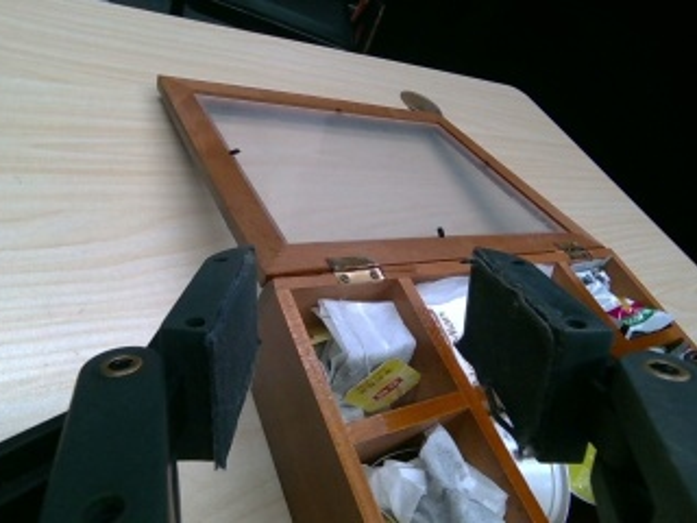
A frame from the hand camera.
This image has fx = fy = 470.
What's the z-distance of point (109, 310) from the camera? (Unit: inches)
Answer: Roughly 7.9 inches
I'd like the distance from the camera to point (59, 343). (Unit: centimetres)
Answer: Roughly 18.2 centimetres
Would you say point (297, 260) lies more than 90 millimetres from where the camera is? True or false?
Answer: True
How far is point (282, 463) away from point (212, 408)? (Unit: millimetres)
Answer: Roughly 127 millimetres
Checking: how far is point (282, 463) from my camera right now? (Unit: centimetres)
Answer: Roughly 18.4 centimetres
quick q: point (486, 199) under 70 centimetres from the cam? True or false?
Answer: True
